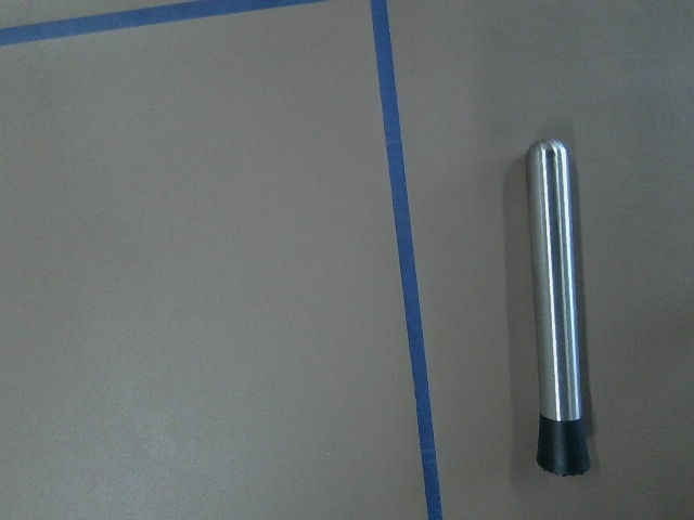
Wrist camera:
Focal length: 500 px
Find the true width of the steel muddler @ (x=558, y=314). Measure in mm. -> 27 millimetres
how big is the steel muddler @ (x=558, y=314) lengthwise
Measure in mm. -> 210 millimetres
